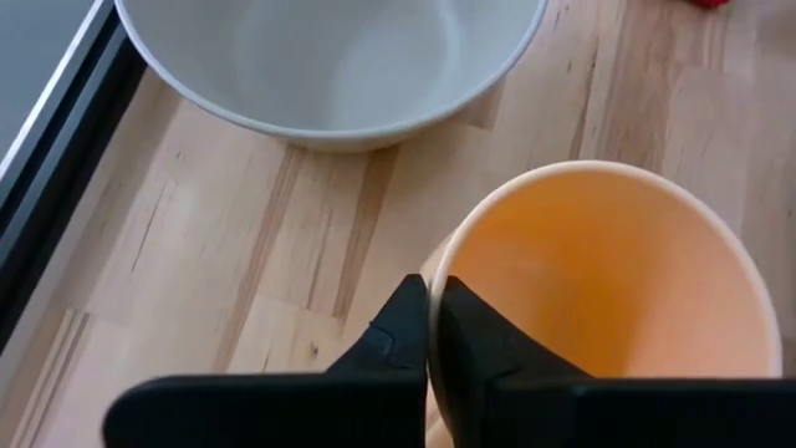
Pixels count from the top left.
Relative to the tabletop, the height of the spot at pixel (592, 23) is 0 mm.
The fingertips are 80 mm off the tabletop.
